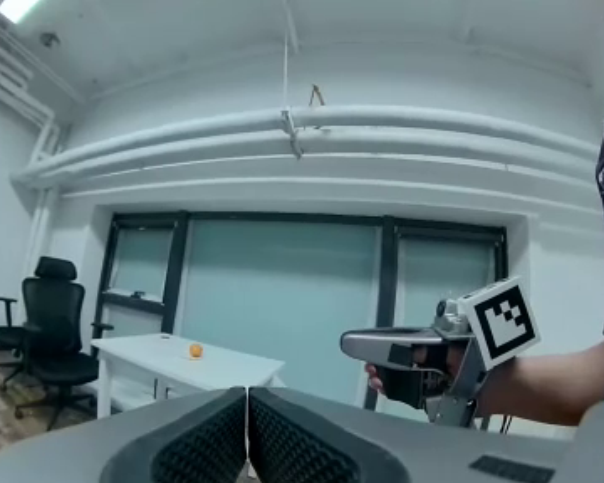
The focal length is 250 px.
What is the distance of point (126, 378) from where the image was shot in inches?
74.99

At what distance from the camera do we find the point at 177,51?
2.018 metres

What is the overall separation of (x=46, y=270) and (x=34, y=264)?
3.110 feet

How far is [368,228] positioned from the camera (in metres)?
1.989

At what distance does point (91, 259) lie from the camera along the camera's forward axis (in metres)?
1.974

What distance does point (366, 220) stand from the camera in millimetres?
1961

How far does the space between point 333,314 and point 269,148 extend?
1.247 m

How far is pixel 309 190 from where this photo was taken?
175.1cm

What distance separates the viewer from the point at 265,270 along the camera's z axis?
2.006 m

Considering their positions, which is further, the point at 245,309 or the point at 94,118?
the point at 94,118

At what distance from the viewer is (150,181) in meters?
1.984

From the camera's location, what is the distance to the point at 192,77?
6.850 ft

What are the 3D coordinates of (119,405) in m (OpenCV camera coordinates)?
(-1.445, 1.359, 1.482)

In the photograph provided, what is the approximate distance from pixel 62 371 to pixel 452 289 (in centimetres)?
277.8

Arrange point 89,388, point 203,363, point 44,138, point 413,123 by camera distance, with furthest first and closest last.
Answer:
point 44,138 > point 89,388 > point 413,123 > point 203,363

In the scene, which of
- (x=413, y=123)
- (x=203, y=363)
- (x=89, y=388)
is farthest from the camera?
(x=89, y=388)

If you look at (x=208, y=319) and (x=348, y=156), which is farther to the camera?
(x=208, y=319)

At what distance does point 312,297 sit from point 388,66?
1.919m

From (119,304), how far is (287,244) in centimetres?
179.4

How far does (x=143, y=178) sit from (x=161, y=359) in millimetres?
1658

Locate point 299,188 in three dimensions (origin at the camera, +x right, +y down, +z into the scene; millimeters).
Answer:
(-12, -367, 1764)

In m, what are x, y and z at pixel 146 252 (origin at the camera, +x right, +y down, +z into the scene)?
(-1.517, 0.090, 2.188)

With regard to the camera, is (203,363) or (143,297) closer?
(203,363)
